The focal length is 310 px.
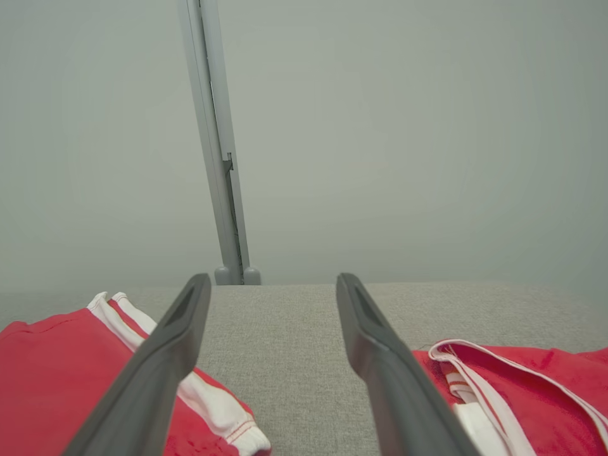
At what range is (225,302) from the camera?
14.37 inches

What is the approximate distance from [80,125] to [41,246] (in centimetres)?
35.0

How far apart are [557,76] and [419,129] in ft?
0.749

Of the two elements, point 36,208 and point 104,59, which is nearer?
point 104,59

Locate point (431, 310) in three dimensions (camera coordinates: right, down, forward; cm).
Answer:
(13.3, 8.8, 34.1)

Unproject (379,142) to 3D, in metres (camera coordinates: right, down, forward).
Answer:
(0.140, -0.161, 0.631)

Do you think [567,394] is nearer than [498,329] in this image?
Yes

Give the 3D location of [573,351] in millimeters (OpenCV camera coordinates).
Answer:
(230, 106, 279)

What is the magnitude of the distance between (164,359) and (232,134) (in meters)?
0.620

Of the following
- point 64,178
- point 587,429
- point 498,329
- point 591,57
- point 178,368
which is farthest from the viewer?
point 64,178

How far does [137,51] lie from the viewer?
59.2 centimetres

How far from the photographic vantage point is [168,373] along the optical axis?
0.068 metres

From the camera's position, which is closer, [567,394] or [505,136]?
[567,394]

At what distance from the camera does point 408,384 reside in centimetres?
6.7

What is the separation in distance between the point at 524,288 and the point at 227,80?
22.84 inches

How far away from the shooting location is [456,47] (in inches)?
22.60

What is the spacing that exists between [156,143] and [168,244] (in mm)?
233

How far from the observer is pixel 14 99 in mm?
616

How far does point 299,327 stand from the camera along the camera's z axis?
31.2 centimetres

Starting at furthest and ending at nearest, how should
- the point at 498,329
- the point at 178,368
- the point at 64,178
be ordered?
the point at 64,178, the point at 498,329, the point at 178,368

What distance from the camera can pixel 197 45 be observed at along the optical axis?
0.594 meters

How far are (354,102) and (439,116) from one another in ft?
0.511

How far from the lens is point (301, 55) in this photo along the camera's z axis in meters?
0.586
